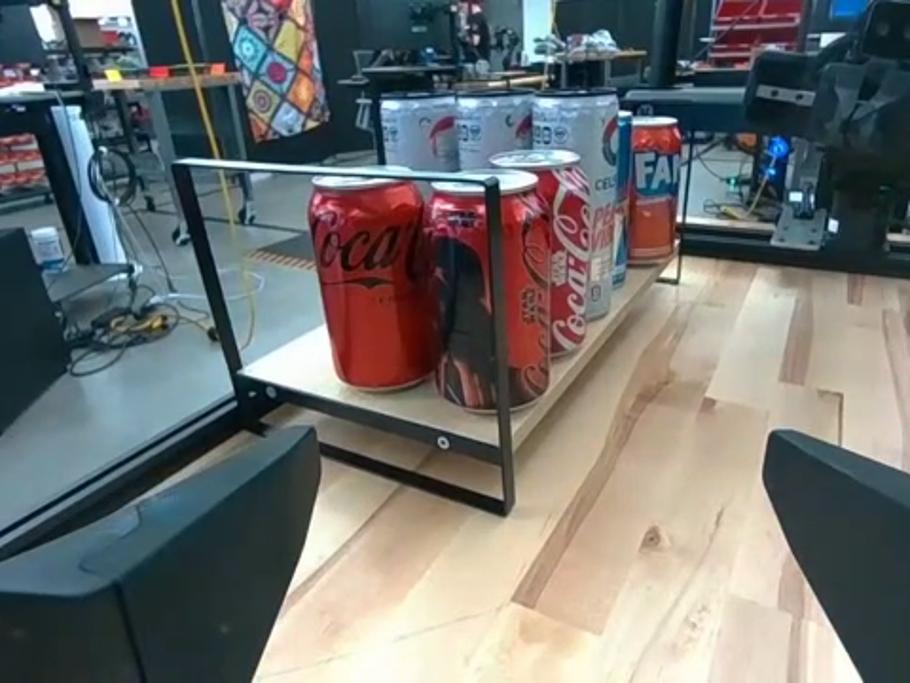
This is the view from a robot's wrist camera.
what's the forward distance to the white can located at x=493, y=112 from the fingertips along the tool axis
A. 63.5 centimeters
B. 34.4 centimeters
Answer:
B
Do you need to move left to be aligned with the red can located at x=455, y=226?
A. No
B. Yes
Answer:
B
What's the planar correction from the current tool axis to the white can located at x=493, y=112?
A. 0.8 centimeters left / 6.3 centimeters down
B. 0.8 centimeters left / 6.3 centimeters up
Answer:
B
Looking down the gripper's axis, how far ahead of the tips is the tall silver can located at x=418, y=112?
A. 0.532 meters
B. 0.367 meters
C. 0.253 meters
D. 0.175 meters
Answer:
B
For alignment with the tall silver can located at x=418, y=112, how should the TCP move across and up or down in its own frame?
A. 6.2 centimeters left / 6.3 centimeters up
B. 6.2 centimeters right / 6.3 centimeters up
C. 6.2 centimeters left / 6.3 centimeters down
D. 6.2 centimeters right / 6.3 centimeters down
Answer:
A
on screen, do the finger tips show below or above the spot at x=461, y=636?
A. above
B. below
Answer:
A
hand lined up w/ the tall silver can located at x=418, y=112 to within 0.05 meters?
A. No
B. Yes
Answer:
A
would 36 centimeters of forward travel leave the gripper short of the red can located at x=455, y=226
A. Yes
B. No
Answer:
B
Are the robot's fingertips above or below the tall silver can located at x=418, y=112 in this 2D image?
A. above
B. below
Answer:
B
